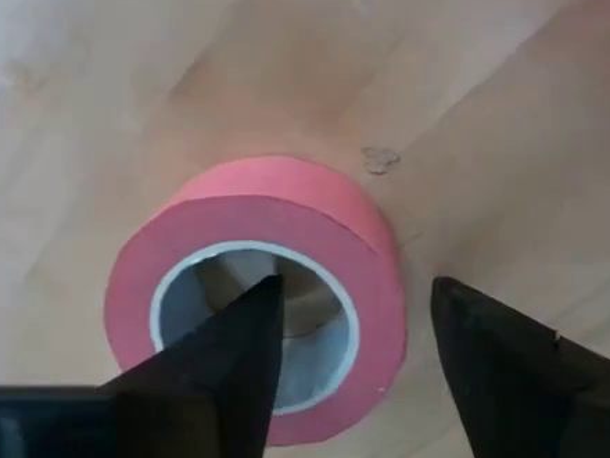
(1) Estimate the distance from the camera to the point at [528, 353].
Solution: 6.7 centimeters
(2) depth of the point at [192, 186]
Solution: 9.0 centimeters
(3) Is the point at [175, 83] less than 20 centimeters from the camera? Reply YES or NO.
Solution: YES
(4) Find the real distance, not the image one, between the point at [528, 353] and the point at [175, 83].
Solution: 8.2 centimeters
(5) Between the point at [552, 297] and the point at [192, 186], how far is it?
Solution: 8.8 centimeters
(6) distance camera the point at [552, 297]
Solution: 10.6 centimeters
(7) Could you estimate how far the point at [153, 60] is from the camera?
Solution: 9.2 centimeters
